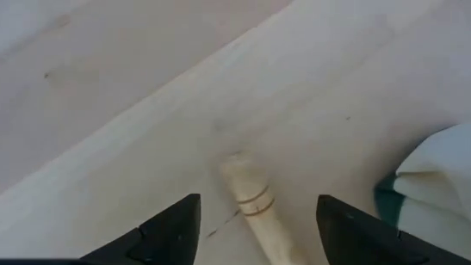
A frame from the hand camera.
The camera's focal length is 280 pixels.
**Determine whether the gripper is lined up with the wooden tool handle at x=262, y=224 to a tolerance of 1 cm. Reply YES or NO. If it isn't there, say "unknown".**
NO.

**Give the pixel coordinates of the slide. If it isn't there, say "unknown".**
unknown

